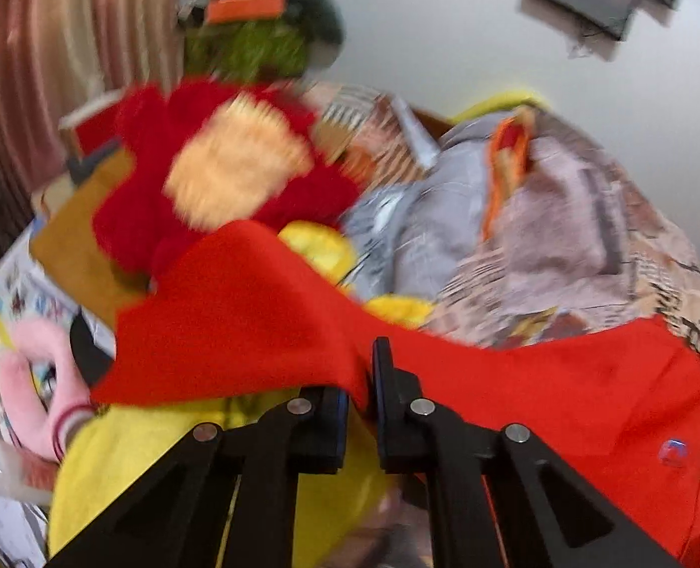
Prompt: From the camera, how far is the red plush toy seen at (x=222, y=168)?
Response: about 23.6 centimeters

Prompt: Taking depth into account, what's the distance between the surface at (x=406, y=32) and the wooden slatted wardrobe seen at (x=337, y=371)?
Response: not in view

